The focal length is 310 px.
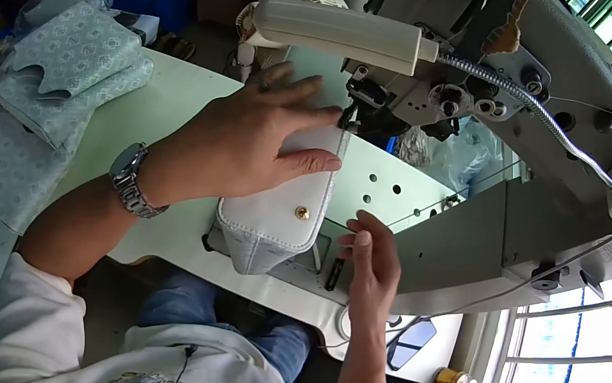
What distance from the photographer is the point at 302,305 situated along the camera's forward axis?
69.5 centimetres

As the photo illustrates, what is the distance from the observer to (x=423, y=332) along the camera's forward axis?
1177 mm

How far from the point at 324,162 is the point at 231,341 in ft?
1.524

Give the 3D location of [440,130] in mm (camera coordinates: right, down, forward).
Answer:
(136, -61, 291)

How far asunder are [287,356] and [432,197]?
597 mm

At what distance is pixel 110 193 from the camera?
0.728ft

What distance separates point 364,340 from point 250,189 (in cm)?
26.6

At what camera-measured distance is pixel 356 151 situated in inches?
33.91

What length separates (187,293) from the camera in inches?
25.59

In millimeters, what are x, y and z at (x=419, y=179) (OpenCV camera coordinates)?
(338, -37, 888)

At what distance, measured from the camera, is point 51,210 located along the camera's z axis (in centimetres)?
23.1

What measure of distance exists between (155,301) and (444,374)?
75.7cm

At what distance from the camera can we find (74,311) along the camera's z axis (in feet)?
0.778

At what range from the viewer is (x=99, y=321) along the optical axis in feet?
3.263

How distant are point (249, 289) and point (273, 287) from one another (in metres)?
0.057

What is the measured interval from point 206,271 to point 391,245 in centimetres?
43.3

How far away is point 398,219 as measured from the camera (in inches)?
33.06

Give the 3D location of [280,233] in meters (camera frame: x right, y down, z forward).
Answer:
(-0.021, 0.036, 0.263)
